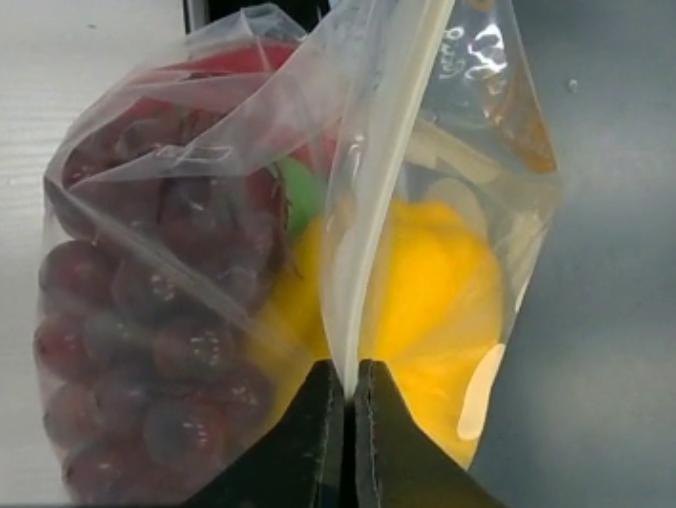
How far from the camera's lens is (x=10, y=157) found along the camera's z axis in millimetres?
414

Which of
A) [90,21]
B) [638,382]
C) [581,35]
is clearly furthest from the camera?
[581,35]

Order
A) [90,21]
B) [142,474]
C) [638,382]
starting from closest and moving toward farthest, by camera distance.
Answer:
[142,474], [90,21], [638,382]

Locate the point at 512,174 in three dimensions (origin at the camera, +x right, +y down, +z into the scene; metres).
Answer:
(0.047, -0.021, 0.202)

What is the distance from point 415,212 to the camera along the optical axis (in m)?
0.187

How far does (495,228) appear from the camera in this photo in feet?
0.640

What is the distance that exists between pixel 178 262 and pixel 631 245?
1.413 ft

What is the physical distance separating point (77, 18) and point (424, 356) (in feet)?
1.157

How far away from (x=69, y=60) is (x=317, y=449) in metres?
0.393

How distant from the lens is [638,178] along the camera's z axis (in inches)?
21.56

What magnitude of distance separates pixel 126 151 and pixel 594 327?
39.8 cm

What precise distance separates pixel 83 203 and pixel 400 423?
12.0cm

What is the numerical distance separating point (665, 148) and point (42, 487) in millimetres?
482

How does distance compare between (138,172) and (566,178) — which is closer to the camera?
(138,172)

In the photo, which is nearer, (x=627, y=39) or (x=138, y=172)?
(x=138, y=172)

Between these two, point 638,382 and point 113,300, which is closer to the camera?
point 113,300

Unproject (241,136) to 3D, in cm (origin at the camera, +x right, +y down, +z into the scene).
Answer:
(-2.4, -2.9, 19.0)

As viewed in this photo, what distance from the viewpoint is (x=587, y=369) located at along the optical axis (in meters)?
0.507

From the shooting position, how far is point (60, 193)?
20.0cm

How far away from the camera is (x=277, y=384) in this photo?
0.557 feet

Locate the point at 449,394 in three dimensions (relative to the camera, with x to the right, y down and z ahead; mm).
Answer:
(27, 34, 181)

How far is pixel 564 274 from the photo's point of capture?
51.4cm

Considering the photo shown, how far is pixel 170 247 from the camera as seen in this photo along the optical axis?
0.187 meters
